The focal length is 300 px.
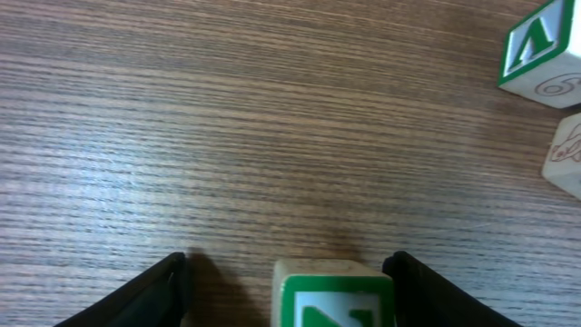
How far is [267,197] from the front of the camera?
0.365 feet

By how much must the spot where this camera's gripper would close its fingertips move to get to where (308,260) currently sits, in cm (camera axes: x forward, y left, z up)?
(0.9, -0.7, 0.0)

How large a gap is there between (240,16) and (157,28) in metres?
0.034

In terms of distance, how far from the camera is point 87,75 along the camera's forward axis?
4.43 inches

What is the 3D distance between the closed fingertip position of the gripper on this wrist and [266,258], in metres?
0.015

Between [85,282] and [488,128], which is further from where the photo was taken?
[488,128]

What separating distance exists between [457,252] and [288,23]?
0.117 m

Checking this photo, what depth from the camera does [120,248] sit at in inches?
4.03

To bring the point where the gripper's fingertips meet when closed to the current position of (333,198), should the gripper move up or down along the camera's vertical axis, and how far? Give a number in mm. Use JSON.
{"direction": "up", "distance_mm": 20}

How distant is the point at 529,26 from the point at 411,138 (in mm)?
61

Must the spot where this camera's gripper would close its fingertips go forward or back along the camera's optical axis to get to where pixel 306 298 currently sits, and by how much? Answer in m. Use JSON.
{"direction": "back", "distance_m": 0.022}

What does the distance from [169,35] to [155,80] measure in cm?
2.0

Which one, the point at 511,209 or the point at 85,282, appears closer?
the point at 85,282

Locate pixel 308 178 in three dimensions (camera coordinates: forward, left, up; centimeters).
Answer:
(11.4, -0.6, -0.6)

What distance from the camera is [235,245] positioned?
0.107 metres

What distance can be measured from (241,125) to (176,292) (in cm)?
6.2

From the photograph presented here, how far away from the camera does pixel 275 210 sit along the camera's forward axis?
11.1 cm

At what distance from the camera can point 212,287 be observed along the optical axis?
10.4cm

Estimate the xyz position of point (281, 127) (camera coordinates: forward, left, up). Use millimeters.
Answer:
(117, 4, 14)

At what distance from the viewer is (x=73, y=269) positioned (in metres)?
0.099

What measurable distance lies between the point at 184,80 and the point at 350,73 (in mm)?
68

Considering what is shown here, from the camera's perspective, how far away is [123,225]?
0.342ft

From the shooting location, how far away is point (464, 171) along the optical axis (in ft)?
0.401

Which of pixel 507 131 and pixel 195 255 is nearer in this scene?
pixel 195 255

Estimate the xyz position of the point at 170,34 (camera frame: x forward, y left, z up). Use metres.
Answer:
(0.119, 0.049, 0.053)
